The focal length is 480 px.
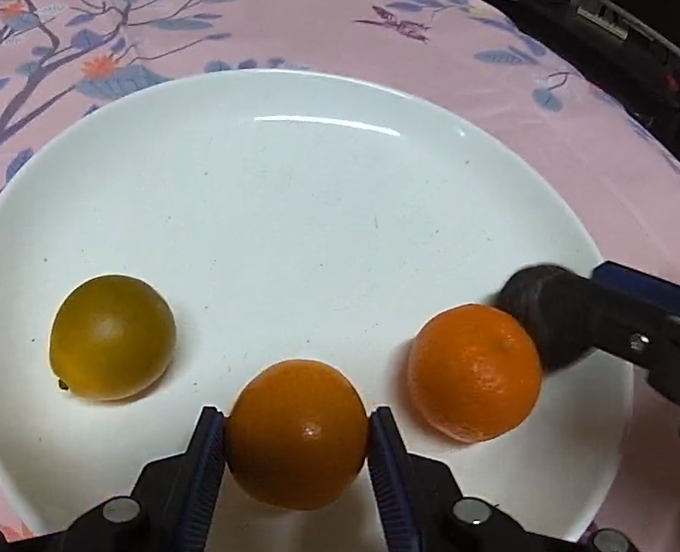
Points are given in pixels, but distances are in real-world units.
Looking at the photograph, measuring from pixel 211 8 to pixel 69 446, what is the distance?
0.379 metres

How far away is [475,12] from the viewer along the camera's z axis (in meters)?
0.441

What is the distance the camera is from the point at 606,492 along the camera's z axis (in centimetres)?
12.4

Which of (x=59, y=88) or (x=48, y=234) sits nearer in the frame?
(x=48, y=234)

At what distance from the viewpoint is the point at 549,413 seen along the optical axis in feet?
0.542

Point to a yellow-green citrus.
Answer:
[112, 337]

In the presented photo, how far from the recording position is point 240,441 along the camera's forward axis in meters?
0.105

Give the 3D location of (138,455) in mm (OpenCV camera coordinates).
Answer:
(-62, 55, 130)

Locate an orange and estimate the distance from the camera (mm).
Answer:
[298, 434], 102 mm

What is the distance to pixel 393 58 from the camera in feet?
1.126

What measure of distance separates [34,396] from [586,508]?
176 millimetres

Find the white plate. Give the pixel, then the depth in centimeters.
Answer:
[302, 198], 21.9 centimeters

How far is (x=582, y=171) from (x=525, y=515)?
0.235m

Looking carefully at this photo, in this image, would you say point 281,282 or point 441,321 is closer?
point 441,321

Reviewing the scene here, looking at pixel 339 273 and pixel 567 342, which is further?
pixel 339 273

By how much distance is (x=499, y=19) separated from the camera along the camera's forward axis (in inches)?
17.20

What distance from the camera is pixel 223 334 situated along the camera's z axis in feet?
0.552

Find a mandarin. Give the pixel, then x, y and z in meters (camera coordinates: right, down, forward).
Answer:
(474, 372), at (0.040, 0.028, 0.136)

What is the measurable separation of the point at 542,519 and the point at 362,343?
92 millimetres

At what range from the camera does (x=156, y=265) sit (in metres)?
0.180

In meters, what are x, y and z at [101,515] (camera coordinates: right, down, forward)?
(-0.041, 0.042, 0.068)
